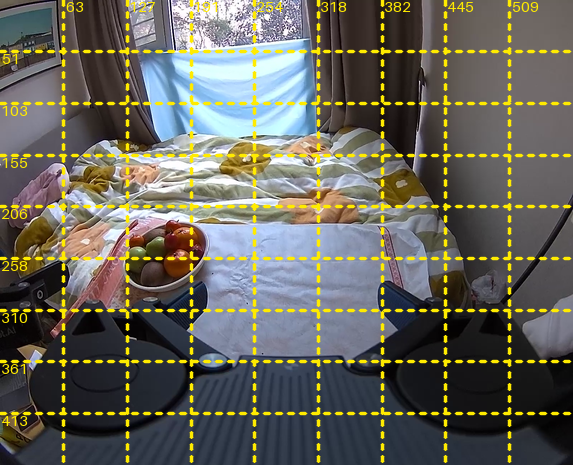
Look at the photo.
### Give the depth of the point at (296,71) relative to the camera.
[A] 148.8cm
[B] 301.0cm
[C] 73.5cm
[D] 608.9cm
[A]

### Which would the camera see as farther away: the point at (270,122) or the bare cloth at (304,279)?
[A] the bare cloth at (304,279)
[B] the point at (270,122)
[B]

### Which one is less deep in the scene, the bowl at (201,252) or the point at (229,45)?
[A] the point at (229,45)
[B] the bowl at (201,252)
[B]

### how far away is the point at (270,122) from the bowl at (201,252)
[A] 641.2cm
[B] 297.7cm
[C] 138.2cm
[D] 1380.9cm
[C]

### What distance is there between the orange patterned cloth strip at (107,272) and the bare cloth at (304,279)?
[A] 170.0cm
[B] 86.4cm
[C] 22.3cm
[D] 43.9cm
[D]

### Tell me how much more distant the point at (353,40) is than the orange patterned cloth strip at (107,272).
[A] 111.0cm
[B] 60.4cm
[B]

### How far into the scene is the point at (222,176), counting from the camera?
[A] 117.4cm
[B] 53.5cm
[A]

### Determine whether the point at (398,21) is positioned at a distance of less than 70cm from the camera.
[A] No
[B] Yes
[A]

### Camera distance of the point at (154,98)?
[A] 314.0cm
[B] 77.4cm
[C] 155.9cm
[C]

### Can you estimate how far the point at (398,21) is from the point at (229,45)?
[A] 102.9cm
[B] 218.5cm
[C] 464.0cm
[A]

